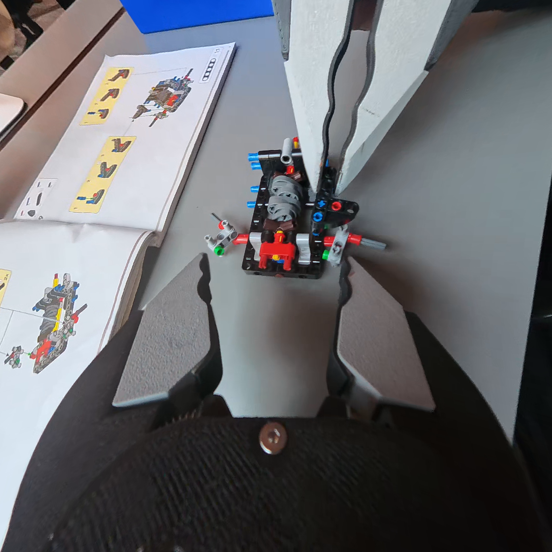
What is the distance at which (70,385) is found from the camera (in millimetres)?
165

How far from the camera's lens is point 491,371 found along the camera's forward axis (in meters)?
0.125

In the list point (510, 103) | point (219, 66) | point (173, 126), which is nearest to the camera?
point (510, 103)

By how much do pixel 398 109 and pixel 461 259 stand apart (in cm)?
9.9

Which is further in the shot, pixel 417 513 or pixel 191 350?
pixel 191 350

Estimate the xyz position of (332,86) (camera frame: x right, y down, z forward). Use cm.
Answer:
(2.8, -9.2, 11.3)

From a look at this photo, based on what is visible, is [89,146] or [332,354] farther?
[89,146]

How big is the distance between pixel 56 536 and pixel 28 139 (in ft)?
1.496

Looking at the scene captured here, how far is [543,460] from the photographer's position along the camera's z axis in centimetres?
16.9

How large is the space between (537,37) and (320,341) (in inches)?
12.19

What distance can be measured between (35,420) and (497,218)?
0.345 m

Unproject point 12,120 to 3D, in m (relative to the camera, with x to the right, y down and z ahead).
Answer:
(-0.375, -0.222, 0.330)

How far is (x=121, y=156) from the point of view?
0.807 ft

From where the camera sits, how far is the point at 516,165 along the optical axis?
6.34 inches

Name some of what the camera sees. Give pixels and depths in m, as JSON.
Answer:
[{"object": "grey table", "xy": [268, 343], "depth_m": 0.155}, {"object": "lego assembly", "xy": [283, 215], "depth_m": 0.152}, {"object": "open instruction booklet", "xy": [134, 134], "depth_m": 0.256}, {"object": "blue box", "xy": [194, 15], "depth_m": 0.306}]

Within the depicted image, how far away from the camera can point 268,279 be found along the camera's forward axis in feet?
0.559

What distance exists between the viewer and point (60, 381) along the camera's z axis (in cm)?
16.8

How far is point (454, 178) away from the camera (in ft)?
0.548
